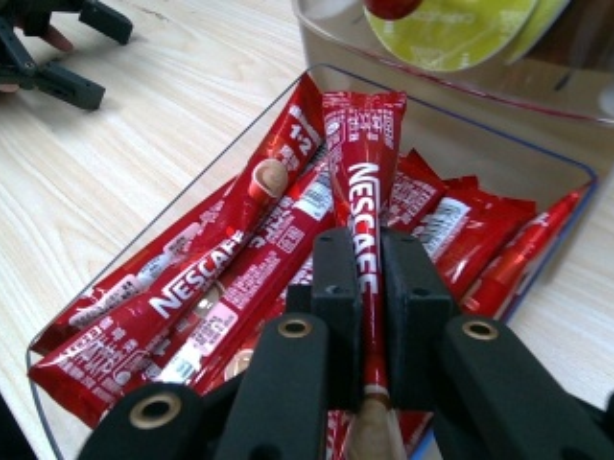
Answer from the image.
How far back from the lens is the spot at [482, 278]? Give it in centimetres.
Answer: 11.9
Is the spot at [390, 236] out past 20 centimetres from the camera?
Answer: No.
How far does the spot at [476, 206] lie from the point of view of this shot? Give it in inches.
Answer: 5.5
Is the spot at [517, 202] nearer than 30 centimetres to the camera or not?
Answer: Yes.
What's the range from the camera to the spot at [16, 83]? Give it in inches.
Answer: 11.7
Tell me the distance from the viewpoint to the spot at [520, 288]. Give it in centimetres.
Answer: 11.9
